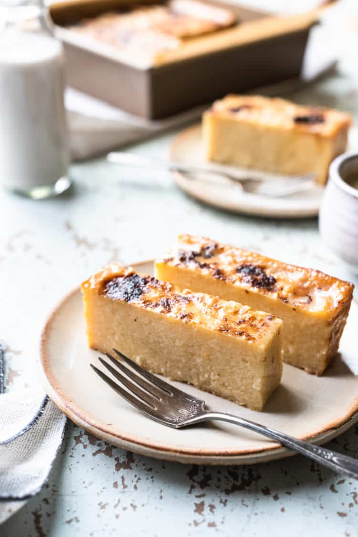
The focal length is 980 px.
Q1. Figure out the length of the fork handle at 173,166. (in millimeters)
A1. ~115 millimetres

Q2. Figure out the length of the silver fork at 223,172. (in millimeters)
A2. ~157 millimetres

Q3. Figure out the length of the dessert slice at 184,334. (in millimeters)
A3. ~116 millimetres

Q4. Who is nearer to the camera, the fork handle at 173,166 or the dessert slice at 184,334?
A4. The dessert slice

